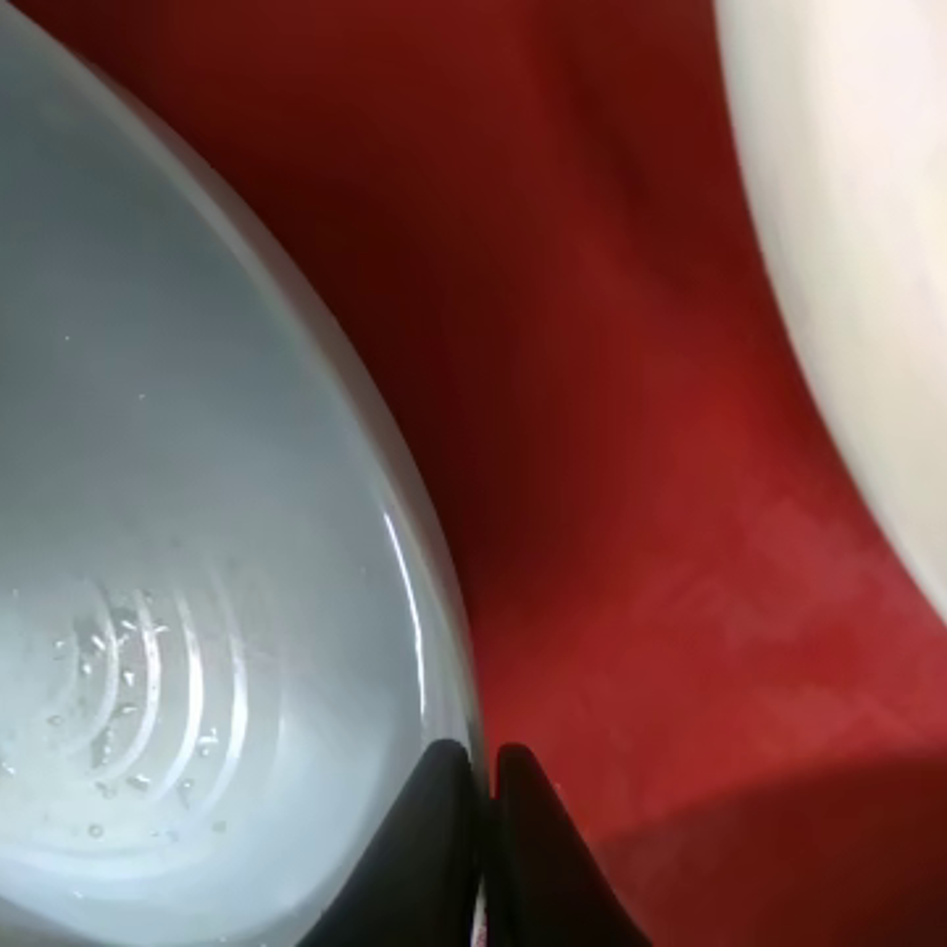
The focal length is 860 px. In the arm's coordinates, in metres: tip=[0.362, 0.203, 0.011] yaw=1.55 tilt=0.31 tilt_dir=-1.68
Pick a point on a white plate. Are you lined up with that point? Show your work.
White plate: pixel (111, 530)
Spot straight below the gripper: (516, 692)
Error right in the picture ≈ -0.056 m
Error up in the picture ≈ 0.016 m
Picture right, in the arm's axes = (cos(yaw), sin(yaw)) = (cos(1.55), sin(1.55)) = (0.021, 1.000)
Picture up, in the arm's axes = (-sin(yaw), cos(yaw)) = (-1.000, 0.021)
Move = error right · picture right + error up · picture up = -0.056 · (0.021, 1.000) + 0.016 · (-1.000, 0.021) = (-0.017, -0.056) m
Goal = tip + move = (0.362, 0.203) + (-0.017, -0.056) = (0.345, 0.147) m
Length of the move = √((-0.017)² + (-0.056)²) = 0.059 m
Lined up (within 0.02 m)? 0.059 ≥ 0.02, so no
